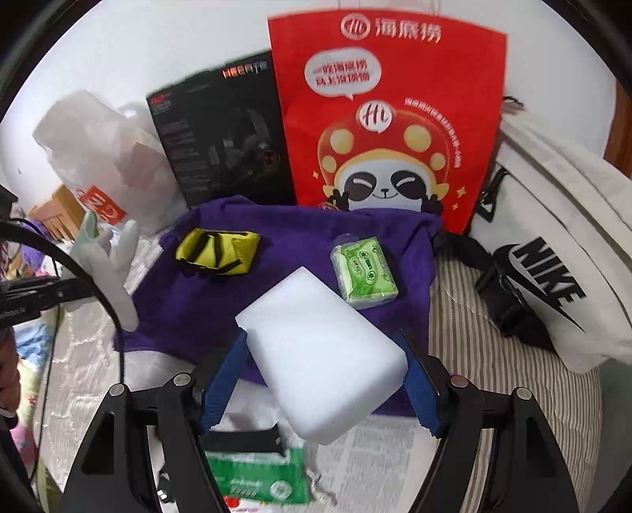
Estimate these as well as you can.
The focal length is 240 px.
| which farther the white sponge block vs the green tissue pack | the green tissue pack |
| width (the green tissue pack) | 5.3 centimeters |
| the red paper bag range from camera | 19.9 centimeters |
